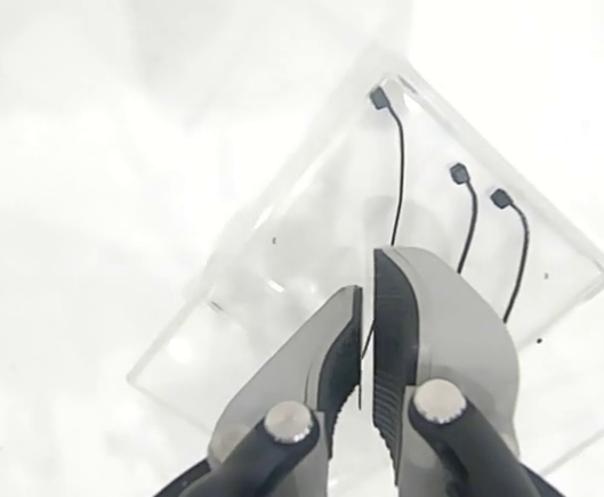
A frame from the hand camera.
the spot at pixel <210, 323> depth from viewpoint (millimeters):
158
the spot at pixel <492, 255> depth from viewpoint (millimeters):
137
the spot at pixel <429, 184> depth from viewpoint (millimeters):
133
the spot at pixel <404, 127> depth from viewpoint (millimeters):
129
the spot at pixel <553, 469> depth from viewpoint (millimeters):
157
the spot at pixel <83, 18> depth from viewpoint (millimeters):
134
